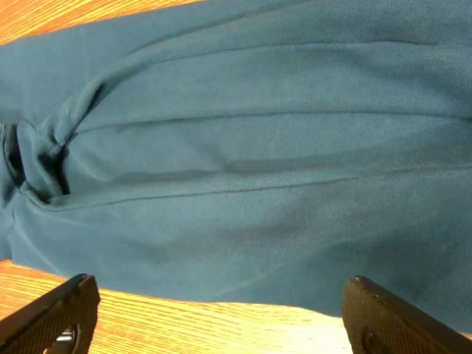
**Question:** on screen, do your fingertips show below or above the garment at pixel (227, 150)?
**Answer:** below

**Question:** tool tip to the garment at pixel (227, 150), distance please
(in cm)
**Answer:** 17.1cm

